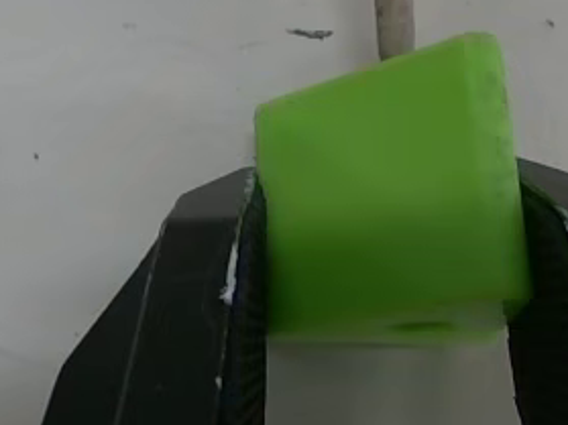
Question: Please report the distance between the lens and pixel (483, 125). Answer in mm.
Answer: 79

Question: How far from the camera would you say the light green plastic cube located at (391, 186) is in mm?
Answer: 82

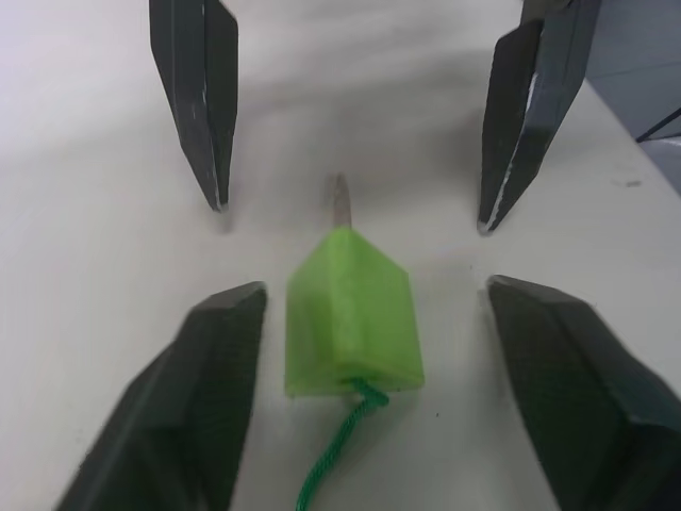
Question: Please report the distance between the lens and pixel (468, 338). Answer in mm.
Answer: 99

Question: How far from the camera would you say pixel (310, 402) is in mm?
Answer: 93

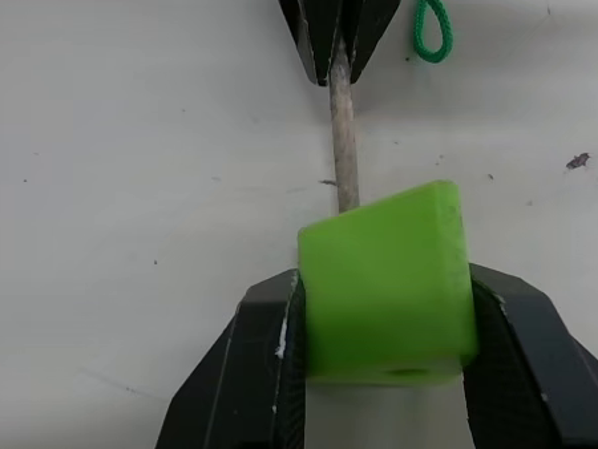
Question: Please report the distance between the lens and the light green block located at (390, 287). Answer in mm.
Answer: 80

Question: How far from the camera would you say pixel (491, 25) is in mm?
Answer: 133

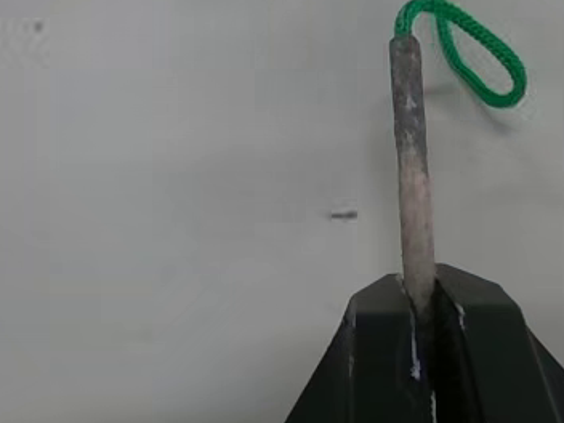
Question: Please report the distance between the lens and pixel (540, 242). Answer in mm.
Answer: 107

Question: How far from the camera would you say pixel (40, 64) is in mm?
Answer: 130

